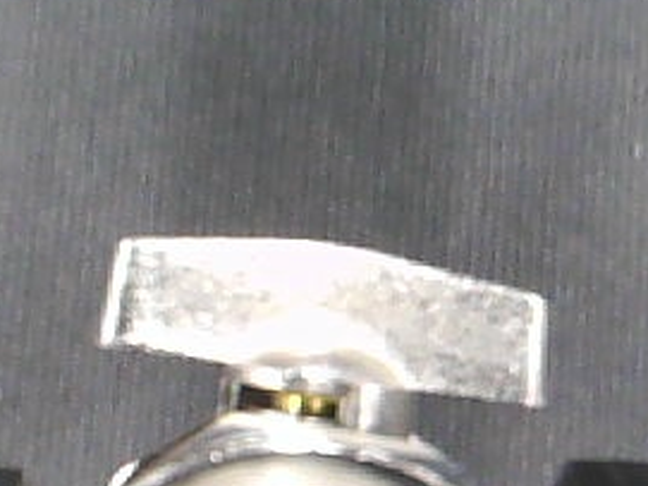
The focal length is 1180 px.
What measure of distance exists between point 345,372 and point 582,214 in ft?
0.455

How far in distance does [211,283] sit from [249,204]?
0.125 meters

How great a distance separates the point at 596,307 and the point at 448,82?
0.183ft

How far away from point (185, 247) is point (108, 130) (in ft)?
0.430

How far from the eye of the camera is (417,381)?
12.4 cm

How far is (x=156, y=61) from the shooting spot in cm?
25.3

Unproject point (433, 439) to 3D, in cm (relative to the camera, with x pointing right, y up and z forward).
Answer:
(2.2, -4.0, 24.1)

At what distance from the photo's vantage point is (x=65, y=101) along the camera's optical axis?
25.2 centimetres

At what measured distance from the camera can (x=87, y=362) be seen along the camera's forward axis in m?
0.245

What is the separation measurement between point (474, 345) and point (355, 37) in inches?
5.24

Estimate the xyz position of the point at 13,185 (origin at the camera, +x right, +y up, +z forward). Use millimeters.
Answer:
(-66, 12, 250)

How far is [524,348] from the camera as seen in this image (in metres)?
0.133

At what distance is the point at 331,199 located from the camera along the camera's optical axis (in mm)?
247

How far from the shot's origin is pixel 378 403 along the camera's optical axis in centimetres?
11.8

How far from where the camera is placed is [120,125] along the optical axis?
0.824ft

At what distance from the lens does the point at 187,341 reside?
0.120 metres

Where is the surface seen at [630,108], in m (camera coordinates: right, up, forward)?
(0.063, 0.028, 0.248)

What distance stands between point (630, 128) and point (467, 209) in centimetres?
3.8
